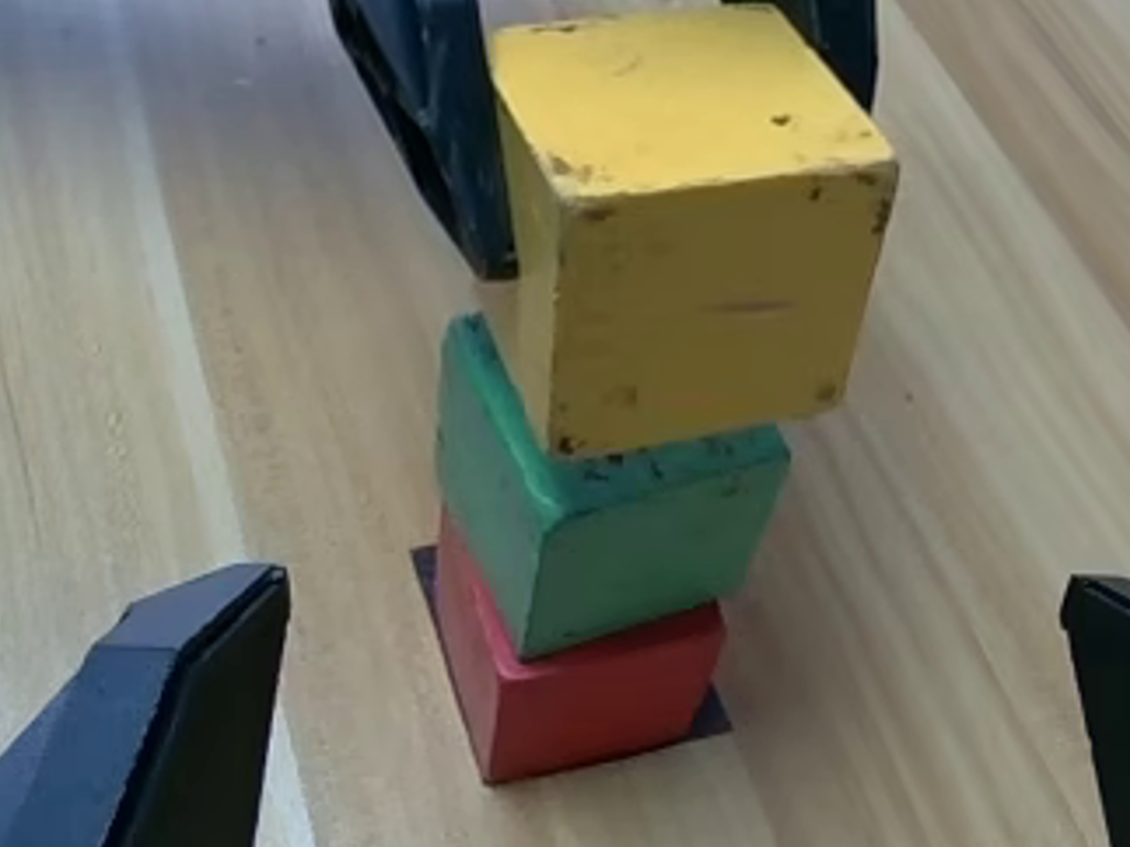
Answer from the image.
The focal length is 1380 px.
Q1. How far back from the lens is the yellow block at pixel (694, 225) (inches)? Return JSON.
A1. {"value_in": 6.0}

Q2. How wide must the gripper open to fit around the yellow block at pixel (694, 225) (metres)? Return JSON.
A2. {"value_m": 0.043}

